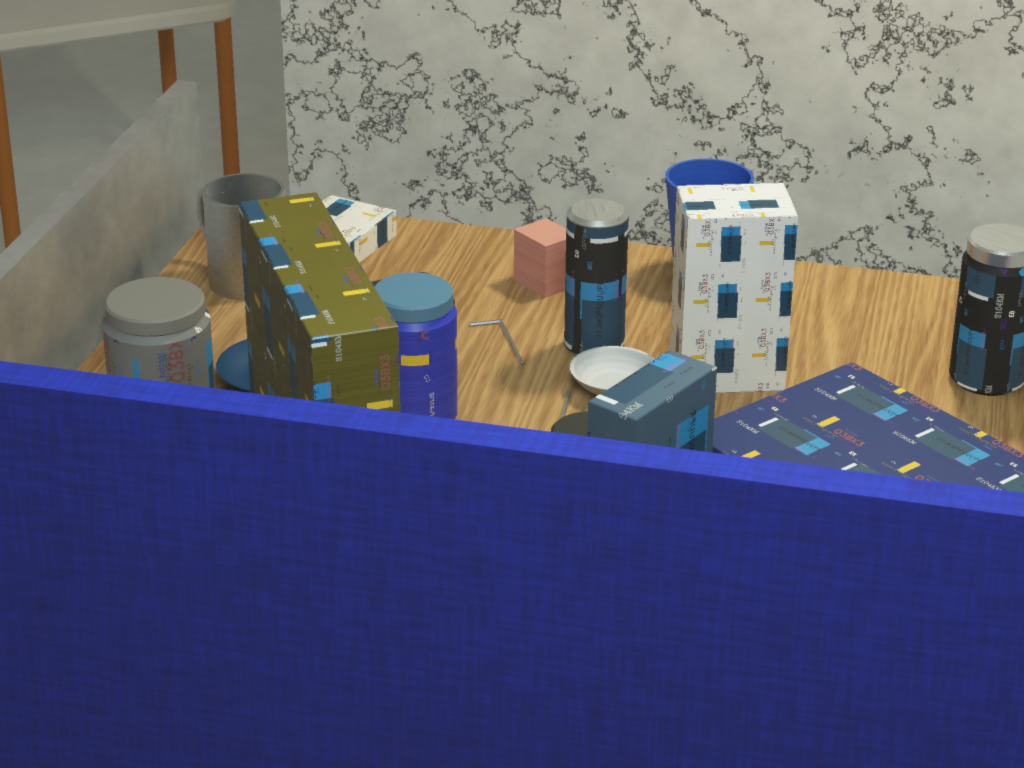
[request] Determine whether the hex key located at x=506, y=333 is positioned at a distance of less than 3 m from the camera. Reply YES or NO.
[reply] YES
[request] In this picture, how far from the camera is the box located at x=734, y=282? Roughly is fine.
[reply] around 1.8 m
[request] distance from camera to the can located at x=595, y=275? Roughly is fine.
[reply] around 1.9 m
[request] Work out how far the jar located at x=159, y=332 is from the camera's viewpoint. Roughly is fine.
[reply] around 1.8 m
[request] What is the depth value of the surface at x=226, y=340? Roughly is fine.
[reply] around 2.0 m
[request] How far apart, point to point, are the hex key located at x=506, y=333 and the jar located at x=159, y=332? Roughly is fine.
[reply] around 0.3 m
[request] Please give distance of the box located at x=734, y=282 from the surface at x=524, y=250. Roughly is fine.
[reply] around 0.3 m
